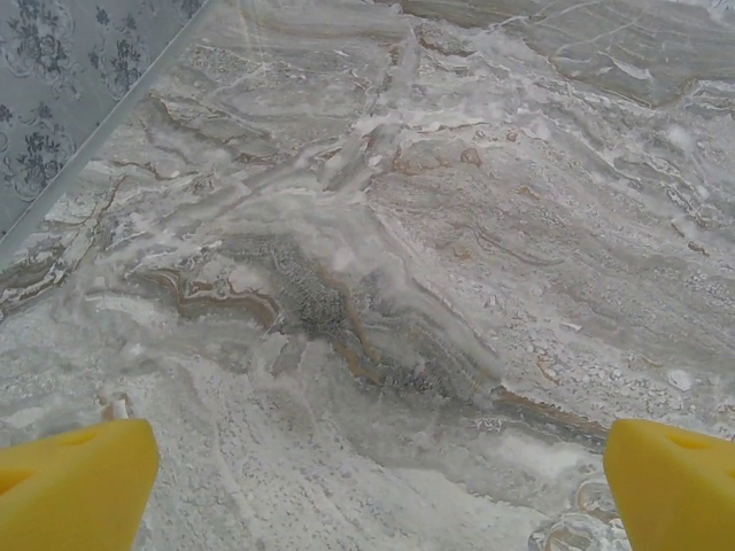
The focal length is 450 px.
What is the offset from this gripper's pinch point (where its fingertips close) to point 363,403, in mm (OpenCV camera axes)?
(-6, 24, 118)

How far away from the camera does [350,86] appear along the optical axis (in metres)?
0.323

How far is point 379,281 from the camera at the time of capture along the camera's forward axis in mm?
243

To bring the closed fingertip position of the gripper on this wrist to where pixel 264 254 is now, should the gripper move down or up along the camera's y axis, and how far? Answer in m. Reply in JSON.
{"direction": "up", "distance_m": 0.047}

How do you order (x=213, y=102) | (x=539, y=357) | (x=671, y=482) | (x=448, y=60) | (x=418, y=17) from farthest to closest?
(x=418, y=17) > (x=448, y=60) > (x=213, y=102) > (x=539, y=357) > (x=671, y=482)

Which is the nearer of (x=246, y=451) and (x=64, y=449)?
(x=64, y=449)

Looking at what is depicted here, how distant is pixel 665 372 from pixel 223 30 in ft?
1.265

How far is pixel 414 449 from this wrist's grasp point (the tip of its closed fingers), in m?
0.117

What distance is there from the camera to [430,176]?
280 millimetres

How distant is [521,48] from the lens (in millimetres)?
344

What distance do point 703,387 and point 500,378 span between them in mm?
97

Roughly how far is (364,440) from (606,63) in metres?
0.322

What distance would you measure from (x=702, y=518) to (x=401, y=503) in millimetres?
141

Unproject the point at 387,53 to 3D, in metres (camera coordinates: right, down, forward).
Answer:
(0.011, -0.170, 0.342)

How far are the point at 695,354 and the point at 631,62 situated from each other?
0.232 meters

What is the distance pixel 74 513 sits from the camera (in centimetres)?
7.0

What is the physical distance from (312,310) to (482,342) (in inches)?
3.46

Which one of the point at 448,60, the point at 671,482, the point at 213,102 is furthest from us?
the point at 448,60

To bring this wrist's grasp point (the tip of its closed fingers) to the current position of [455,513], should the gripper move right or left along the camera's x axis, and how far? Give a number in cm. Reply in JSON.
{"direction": "right", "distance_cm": 3.3}

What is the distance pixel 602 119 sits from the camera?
30.4 cm

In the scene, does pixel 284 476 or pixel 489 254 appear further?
pixel 489 254

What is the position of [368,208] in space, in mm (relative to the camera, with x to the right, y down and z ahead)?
(-3, -40, 268)

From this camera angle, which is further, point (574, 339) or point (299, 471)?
point (574, 339)

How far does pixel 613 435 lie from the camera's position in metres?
0.091

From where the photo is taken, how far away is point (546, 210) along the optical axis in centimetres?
26.6

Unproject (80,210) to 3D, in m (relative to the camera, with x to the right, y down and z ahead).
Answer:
(-0.176, -0.040, 0.269)

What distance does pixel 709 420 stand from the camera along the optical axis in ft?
0.673
